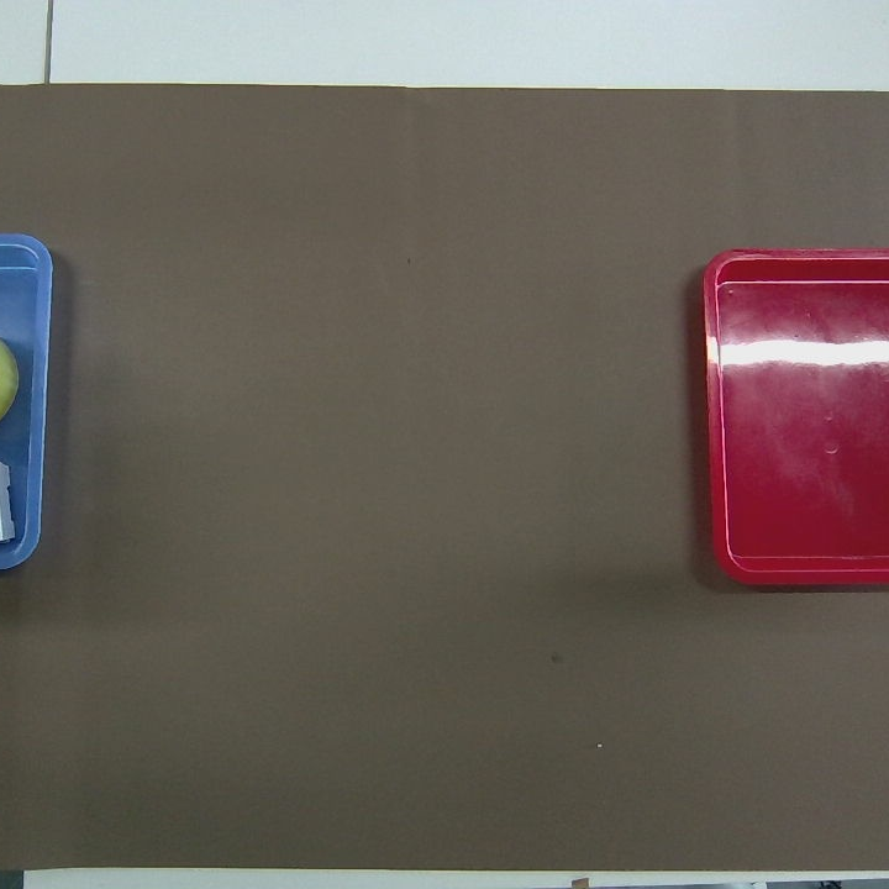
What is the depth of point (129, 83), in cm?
90.0
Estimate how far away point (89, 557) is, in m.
0.845
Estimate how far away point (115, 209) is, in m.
0.885
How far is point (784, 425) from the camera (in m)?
0.850
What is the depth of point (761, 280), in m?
0.867
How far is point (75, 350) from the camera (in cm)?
86.5
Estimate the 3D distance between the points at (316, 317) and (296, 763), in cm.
44.4
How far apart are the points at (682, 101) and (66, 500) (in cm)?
75.9
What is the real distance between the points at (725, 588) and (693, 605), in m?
0.037
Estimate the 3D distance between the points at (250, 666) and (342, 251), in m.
0.432
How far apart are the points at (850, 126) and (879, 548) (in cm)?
44.1
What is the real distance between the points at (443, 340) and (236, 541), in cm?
29.4
